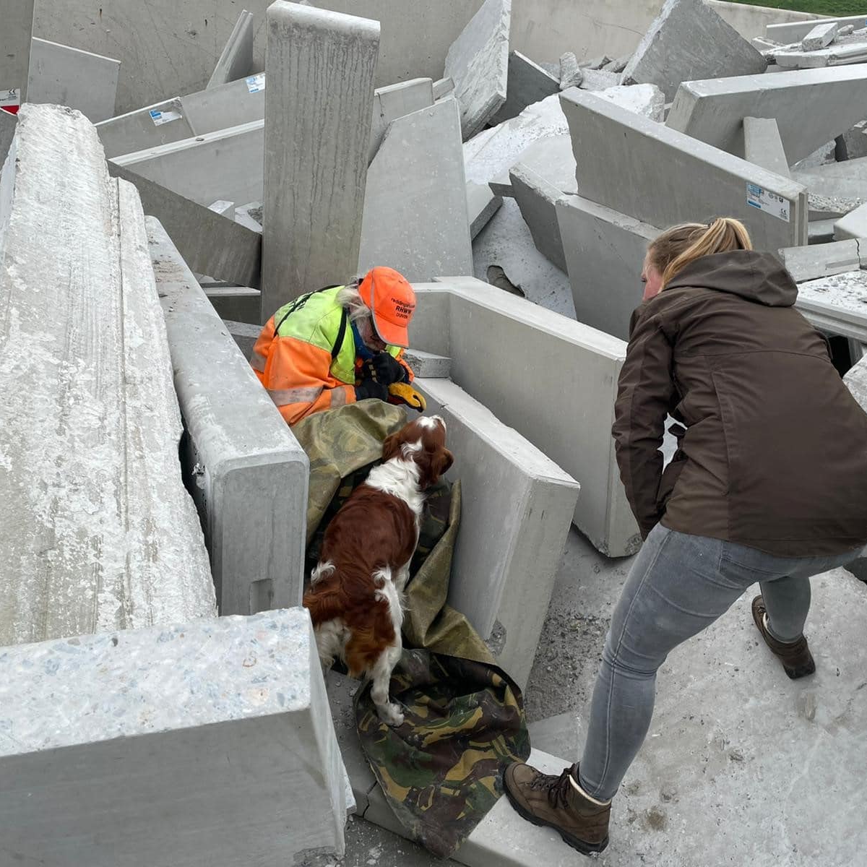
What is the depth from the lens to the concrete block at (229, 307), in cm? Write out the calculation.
Edges: (202, 289), (260, 295)
True span across the line of sight: about 34.8 cm
Span in pixels = sqrt((260 - 202)^2 + (295 - 289)^2) = 58 px
Focal length: about 890 px
Distance = focal length * true span / span in pixels = 890 * 34.8 / 58 = 534.0 cm
